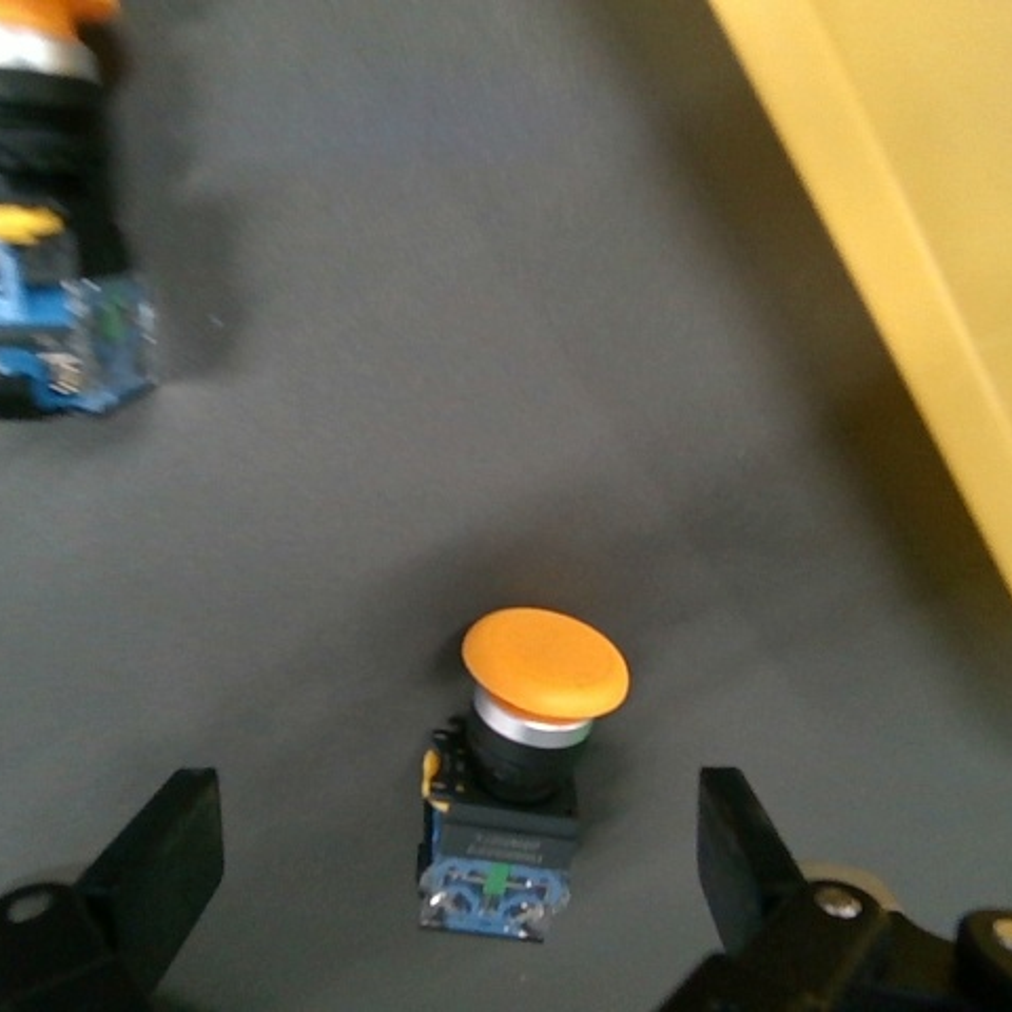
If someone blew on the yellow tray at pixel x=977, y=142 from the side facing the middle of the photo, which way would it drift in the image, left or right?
Right
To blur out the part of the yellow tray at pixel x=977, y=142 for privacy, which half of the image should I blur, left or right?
Right
